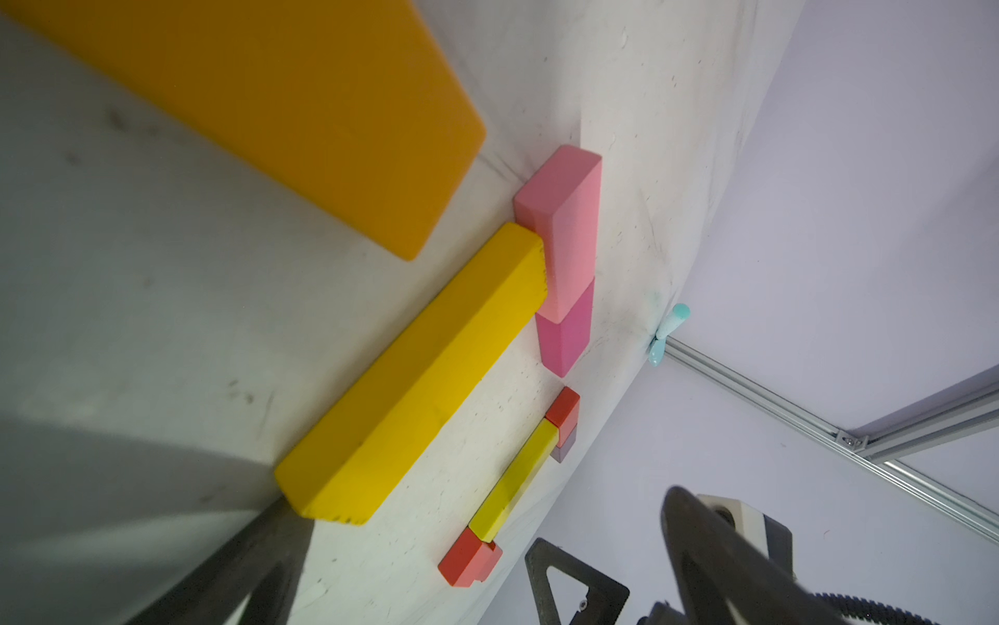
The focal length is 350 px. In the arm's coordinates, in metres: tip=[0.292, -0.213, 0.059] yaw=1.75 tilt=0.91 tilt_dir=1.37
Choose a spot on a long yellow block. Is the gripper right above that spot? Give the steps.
Long yellow block: at (351, 459)
Where the gripper would land: (427, 445)
Offset right in the image ~ -0.019 m
Offset up in the image ~ 0.021 m, ignoring height (the point only appears below the landing spot because of the viewpoint)
Image right, in the arm's axes = (cos(yaw), sin(yaw)) = (cos(1.75), sin(1.75)) = (-0.178, 0.984)
Image up, in the arm's axes = (-sin(yaw), cos(yaw)) = (-0.984, -0.178)
Move = offset right * image right + offset up * image up = -0.019 * (-0.178, 0.984) + 0.021 * (-0.984, -0.178) = (-0.017, -0.022) m
Goal = tip + move = (0.292, -0.213) + (-0.017, -0.022) = (0.275, -0.235) m
Distance to move = sqrt((-0.017)**2 + (-0.022)**2) = 0.028 m
Lined up (within 0.02 m)? 0.028 >= 0.02, so no
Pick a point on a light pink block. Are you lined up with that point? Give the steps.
Light pink block: at (556, 204)
Where the gripper would land: (427, 445)
Offset right in the image ~ 0.060 m
Offset up in the image ~ 0.051 m
Image right, in the arm's axes = (cos(yaw), sin(yaw)) = (cos(1.75), sin(1.75)) = (-0.178, 0.984)
Image up, in the arm's axes = (-sin(yaw), cos(yaw)) = (-0.984, -0.178)
Move = offset right * image right + offset up * image up = 0.060 * (-0.178, 0.984) + 0.051 * (-0.984, -0.178) = (-0.061, 0.050) m
Goal = tip + move = (0.292, -0.213) + (-0.061, 0.050) = (0.231, -0.163) m
Distance to move = sqrt((-0.061)**2 + 0.050**2) = 0.079 m
Lined up (within 0.02 m)? 0.079 >= 0.02, so no
